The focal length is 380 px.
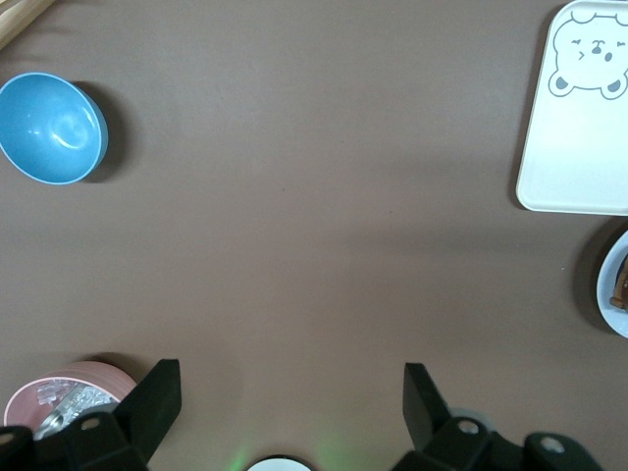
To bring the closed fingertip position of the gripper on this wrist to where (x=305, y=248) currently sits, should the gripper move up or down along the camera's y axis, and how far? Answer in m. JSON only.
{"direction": "up", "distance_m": 0.049}

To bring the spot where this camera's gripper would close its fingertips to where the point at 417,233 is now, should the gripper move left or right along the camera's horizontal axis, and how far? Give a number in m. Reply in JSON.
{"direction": "right", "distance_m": 0.156}

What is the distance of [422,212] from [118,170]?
432 mm

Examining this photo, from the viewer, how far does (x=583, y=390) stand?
627 mm

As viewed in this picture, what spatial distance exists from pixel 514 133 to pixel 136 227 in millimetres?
547

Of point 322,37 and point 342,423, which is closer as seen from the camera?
point 322,37

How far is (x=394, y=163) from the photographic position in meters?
0.525

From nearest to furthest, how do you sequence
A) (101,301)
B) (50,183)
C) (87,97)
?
(87,97) < (50,183) < (101,301)

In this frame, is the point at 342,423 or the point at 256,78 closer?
the point at 256,78

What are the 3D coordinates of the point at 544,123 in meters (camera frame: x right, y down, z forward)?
(0.306, -0.158, 0.509)

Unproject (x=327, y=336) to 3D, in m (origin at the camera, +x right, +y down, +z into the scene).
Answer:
(0.016, 0.152, 0.599)

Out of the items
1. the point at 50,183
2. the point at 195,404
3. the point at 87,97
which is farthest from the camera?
the point at 195,404

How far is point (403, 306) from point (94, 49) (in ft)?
1.817

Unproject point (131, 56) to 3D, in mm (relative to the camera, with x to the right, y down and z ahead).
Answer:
(-239, -237, 486)

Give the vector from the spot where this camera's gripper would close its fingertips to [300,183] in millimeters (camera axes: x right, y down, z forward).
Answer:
(-13, -142, 368)

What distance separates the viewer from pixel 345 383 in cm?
62.3

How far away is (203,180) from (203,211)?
1.77 inches

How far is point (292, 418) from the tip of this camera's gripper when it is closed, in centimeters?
53.6

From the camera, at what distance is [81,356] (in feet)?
2.004

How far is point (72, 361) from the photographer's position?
613 millimetres

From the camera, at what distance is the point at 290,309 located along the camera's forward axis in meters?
0.587

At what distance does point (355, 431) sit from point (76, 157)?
1.985 feet

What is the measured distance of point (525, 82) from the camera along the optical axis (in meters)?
0.497

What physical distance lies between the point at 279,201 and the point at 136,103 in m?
0.229

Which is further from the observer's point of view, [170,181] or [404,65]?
[170,181]

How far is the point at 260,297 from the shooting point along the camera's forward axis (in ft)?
1.906

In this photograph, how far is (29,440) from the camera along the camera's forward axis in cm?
9.9
